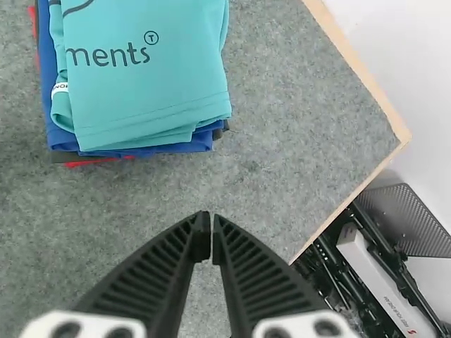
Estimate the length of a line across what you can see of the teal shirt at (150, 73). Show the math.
Real span ~ 12.6 cm
Endpoints: (58, 75), (224, 72)
Span in pixels = sqrt((224 - 58)**2 + (75 - 72)**2) = 166 px
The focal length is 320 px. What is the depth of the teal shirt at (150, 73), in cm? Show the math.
Depth = focal length * real span / span in pixels = 320 * 12.6 / 166 = 24.3 cm
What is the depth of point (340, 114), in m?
0.397
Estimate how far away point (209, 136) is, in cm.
28.4
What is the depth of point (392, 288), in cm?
105.6
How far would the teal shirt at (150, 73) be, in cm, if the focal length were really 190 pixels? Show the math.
Depth = focal length * real span / span in pixels = 190 * 12.6 / 166 = 14.4 cm
